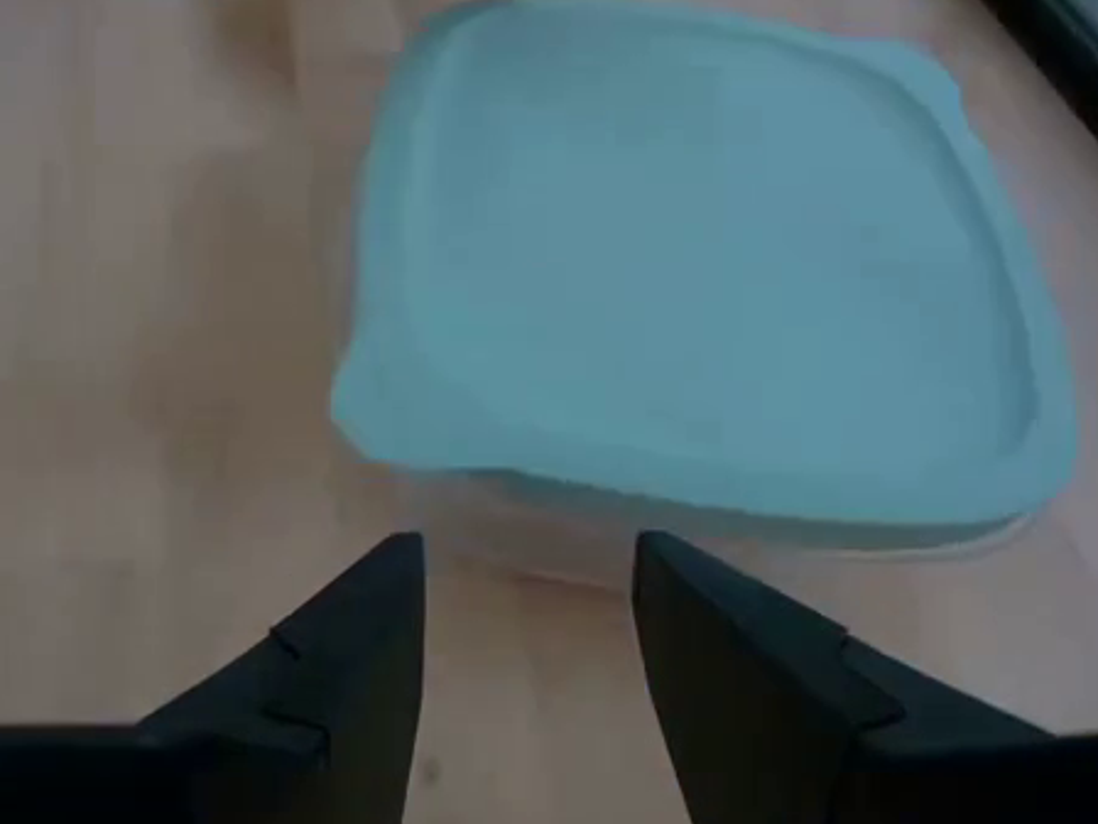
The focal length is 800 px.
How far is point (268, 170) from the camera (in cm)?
27.3
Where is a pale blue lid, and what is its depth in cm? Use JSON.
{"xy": [707, 307], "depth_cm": 16.7}
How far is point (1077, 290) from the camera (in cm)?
29.4
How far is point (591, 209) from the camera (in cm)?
18.0
